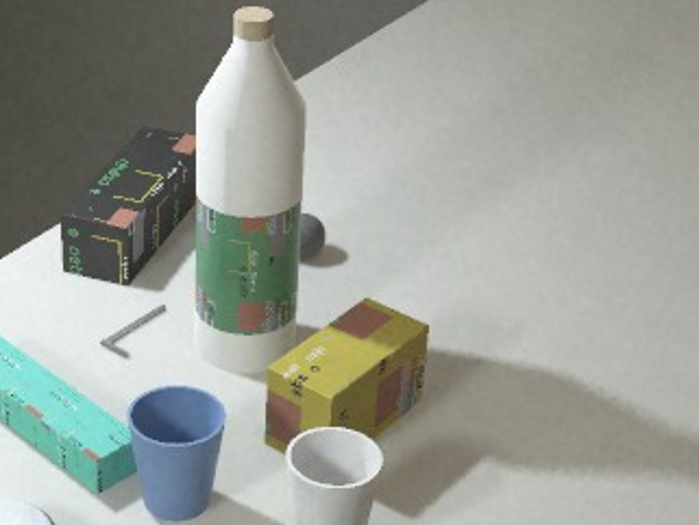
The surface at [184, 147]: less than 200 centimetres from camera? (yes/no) Yes
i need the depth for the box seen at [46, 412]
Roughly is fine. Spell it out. One hundred twenty-one centimetres
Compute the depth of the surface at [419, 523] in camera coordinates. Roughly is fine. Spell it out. One hundred nineteen centimetres
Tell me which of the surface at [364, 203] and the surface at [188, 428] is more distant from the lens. The surface at [364, 203]
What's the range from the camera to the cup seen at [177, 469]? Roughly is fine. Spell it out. One hundred thirteen centimetres
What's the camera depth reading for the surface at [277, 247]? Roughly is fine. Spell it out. One hundred twenty-eight centimetres
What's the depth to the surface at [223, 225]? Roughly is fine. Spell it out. One hundred twenty-six centimetres
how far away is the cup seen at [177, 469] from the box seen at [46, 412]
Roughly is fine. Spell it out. Fourteen centimetres
